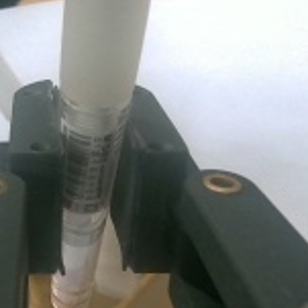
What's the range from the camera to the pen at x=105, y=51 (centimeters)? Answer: roughly 7.3 cm
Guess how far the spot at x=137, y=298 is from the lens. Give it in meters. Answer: roughly 0.126 m
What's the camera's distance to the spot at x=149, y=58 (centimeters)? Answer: roughly 32.8 cm
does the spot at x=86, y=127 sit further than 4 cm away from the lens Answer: yes
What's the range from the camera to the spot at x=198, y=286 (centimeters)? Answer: roughly 8.1 cm
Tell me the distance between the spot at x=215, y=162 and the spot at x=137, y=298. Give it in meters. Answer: roughly 0.129 m
